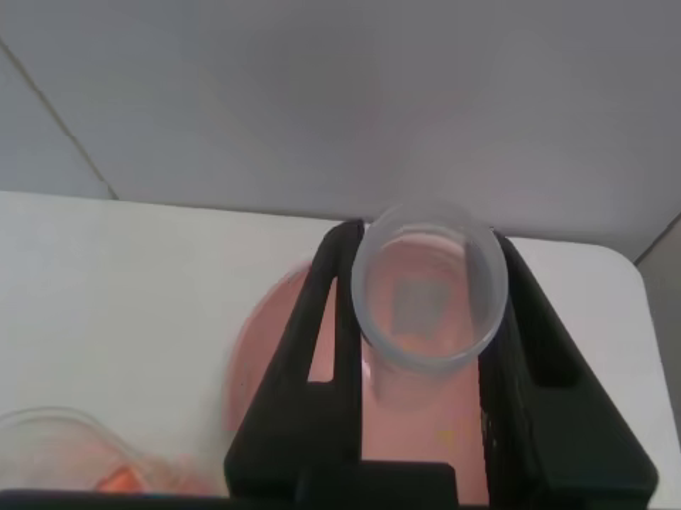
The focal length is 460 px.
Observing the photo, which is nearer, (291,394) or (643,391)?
(291,394)

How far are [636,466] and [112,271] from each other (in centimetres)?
33.3

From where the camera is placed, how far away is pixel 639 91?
0.22 meters

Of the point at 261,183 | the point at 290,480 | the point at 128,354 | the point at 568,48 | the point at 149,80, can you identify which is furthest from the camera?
the point at 261,183

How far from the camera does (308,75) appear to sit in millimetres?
240

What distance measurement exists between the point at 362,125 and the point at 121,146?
0.16 m

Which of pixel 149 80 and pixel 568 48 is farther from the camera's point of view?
pixel 149 80

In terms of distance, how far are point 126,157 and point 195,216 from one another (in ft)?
0.20

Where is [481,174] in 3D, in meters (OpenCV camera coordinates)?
(0.089, -0.050, 0.283)

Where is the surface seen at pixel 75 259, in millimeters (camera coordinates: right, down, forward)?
(-184, 4, 335)

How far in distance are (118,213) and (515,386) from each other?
0.34 meters

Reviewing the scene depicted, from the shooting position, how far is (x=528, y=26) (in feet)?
0.66

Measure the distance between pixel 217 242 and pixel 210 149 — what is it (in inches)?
2.74

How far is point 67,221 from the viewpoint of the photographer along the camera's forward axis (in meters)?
0.35

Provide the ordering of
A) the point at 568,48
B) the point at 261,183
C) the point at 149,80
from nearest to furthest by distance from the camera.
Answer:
1. the point at 568,48
2. the point at 149,80
3. the point at 261,183

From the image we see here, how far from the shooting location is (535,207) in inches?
11.90

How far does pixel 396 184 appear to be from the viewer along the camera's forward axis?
30.2 cm

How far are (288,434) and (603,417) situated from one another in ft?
0.16

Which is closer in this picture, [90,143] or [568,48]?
[568,48]

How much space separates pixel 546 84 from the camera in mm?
223

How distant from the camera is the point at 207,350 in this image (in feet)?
0.96

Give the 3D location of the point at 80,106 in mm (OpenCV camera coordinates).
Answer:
(-154, -88, 285)

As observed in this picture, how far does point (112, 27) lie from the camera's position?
23.5 cm
